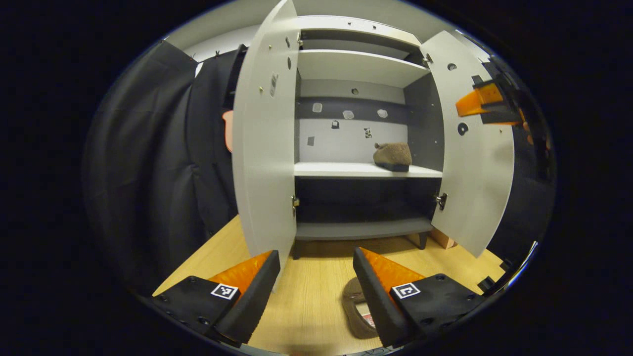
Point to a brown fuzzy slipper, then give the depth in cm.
(391, 156), 40.7 cm

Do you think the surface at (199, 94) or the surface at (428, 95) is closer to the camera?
surface at (428, 95)

